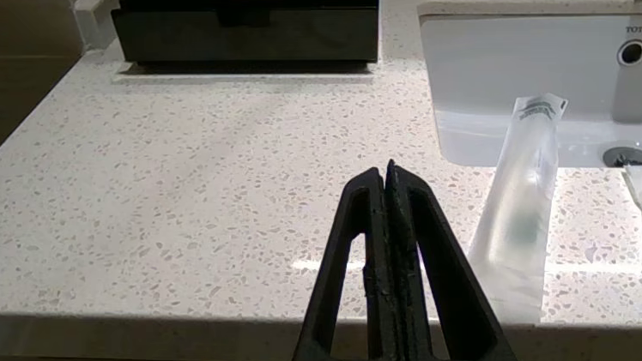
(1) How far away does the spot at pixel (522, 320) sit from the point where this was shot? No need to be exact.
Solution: 0.26 m
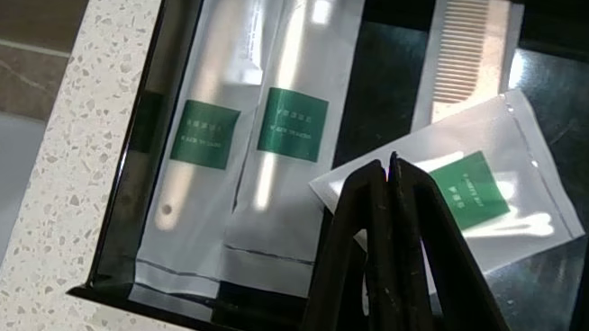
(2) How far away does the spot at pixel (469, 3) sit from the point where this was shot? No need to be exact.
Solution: 0.26 m
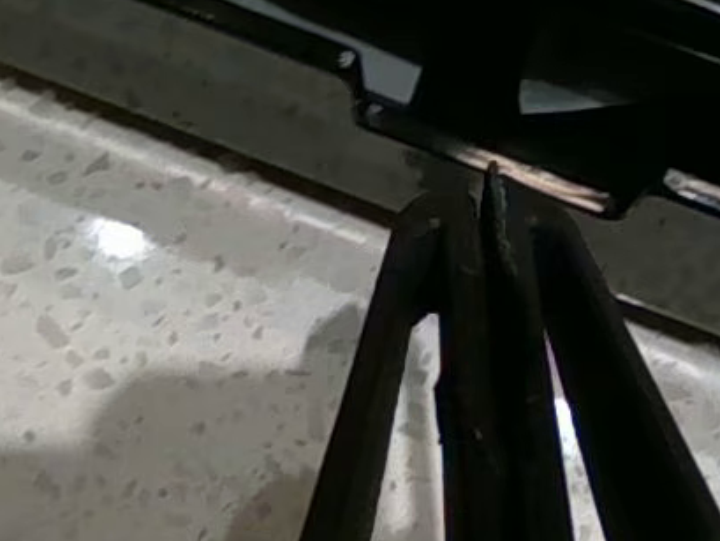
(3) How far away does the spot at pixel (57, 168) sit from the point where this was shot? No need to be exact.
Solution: 0.21 m
